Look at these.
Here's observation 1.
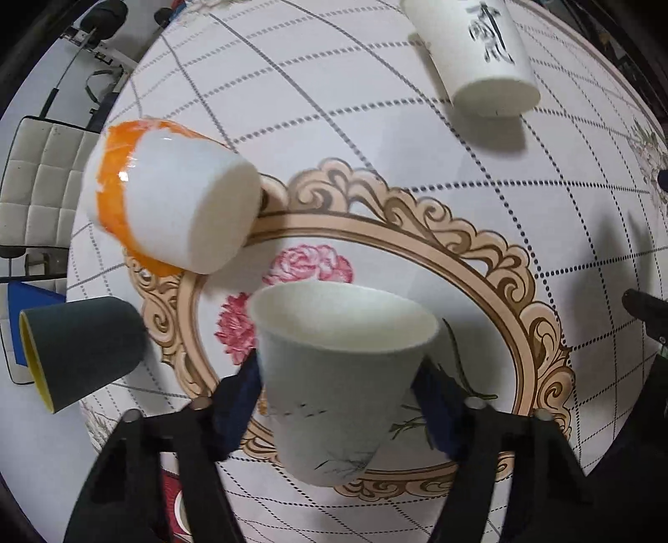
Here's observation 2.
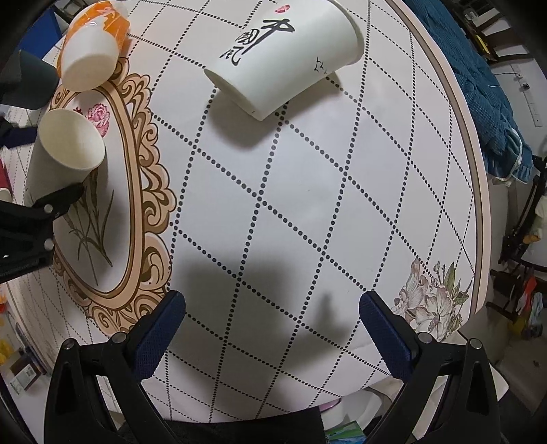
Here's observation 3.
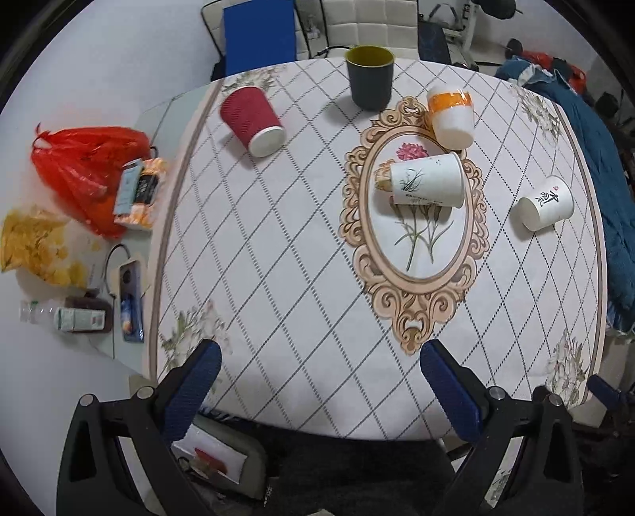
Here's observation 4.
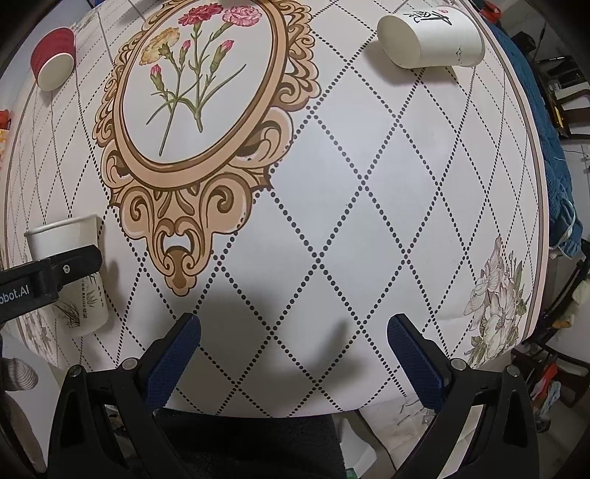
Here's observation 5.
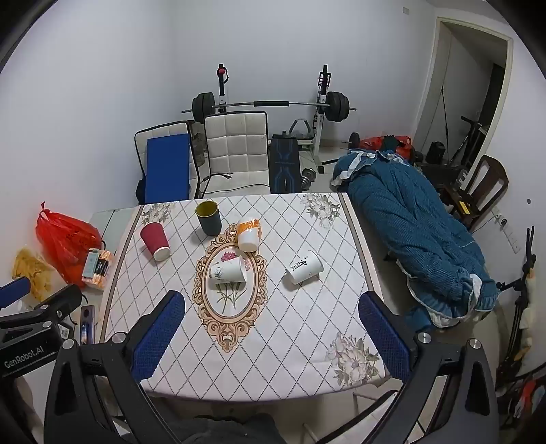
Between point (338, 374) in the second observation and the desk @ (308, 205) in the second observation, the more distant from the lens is point (338, 374) in the second observation.
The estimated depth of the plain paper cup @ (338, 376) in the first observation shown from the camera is 7 centimeters.
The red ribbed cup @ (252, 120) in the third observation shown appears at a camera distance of 30 centimeters.
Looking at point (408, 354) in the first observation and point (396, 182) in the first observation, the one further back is point (396, 182) in the first observation.
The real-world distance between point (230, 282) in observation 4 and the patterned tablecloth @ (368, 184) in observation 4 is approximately 12 centimeters.
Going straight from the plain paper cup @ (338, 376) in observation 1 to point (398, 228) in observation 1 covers 9 centimeters.
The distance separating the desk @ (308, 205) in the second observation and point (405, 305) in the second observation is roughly 14 centimeters.
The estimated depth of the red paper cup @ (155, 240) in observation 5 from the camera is 59 centimeters.
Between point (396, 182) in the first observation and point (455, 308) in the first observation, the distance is 8 centimeters.
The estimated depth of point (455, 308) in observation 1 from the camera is 13 centimeters.
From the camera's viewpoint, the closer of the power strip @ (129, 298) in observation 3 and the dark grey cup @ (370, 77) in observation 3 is the dark grey cup.
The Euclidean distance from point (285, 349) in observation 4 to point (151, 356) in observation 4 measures 11 centimeters.
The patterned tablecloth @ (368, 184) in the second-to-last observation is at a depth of 15 centimeters.
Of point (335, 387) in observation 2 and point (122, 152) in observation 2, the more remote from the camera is point (335, 387) in observation 2.
